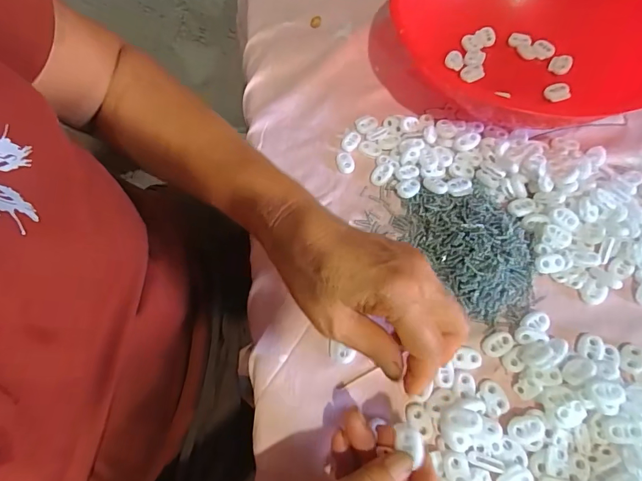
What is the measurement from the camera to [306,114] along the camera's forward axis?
1.351 feet

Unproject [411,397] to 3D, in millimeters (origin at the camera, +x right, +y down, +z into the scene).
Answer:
(63, 111, 294)

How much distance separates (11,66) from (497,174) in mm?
351

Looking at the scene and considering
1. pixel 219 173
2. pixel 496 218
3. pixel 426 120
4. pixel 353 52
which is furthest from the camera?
pixel 353 52

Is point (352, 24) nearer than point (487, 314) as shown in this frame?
No

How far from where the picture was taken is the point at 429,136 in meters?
0.383

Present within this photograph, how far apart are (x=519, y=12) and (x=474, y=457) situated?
1.373 ft

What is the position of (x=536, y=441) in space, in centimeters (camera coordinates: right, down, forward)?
(13.8, 13.0, 27.7)

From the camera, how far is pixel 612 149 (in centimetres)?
39.2

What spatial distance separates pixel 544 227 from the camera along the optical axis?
346 mm

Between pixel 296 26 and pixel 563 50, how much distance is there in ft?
0.922

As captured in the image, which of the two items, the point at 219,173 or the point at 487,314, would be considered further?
the point at 487,314

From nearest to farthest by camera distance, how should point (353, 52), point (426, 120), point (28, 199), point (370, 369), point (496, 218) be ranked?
point (28, 199), point (370, 369), point (496, 218), point (426, 120), point (353, 52)

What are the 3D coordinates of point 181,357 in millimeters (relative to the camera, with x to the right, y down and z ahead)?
(-115, 95, 326)

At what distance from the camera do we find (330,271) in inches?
9.44

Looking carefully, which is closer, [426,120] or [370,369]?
[370,369]

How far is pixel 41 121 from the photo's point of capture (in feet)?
0.693

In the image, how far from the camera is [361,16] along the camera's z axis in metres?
0.467

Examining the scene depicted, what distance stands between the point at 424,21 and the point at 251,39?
186 millimetres

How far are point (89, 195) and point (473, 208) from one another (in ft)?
0.947

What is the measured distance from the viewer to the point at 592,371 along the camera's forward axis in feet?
0.952

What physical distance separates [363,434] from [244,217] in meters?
0.153

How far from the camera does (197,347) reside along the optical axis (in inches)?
14.17
